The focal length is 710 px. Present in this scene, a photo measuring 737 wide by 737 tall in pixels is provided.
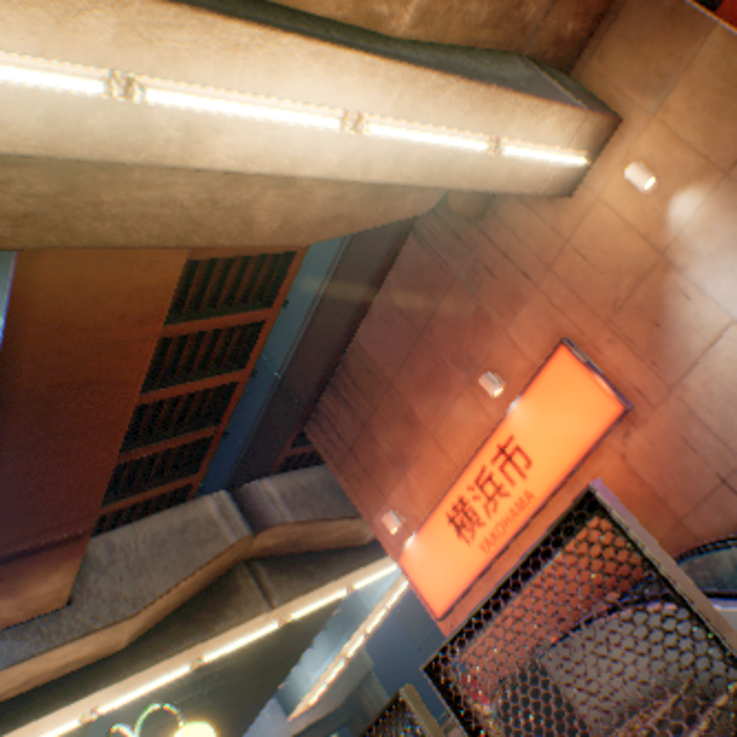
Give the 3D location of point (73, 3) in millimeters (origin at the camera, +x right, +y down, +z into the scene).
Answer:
(-2100, -2659, 5357)

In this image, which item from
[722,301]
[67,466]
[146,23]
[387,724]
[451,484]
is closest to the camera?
[387,724]

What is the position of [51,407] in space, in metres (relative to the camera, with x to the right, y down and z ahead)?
(-4.40, 0.53, 10.66)

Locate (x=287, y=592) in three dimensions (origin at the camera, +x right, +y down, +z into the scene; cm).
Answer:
(-196, 576, 1879)

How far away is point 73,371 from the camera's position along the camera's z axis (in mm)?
10364

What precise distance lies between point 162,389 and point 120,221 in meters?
6.65

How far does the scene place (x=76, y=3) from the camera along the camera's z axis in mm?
5363

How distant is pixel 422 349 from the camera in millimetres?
14584

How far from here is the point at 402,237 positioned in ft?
48.9

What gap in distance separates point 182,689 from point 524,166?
87.2 feet

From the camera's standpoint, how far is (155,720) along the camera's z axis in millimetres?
30250

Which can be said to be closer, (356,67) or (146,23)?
(146,23)

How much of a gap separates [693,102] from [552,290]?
3.73 metres

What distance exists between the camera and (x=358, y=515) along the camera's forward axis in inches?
774

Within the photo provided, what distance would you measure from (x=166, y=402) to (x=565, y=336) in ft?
26.6

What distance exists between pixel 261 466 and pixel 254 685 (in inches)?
526

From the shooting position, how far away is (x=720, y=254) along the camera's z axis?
9801 mm

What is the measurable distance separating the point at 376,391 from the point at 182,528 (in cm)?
571

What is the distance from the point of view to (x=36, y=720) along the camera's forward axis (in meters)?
14.8

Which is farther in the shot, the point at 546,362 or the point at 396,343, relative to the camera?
the point at 396,343

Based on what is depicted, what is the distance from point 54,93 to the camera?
5778mm

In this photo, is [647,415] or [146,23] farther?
[647,415]

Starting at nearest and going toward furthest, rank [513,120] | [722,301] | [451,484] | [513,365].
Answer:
1. [513,120]
2. [722,301]
3. [513,365]
4. [451,484]
